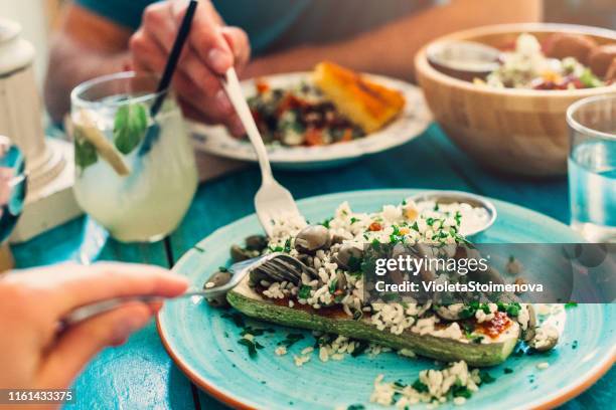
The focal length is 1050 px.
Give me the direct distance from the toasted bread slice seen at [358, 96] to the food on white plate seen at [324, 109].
Somewhere around 3.9 cm.

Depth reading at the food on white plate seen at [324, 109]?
The camera is 95.4 cm from the food on white plate seen at [324, 109].

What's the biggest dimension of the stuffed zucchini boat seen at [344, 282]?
I'd guess 19.5 cm.

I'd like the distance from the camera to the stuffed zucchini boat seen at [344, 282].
Around 65.5 cm.

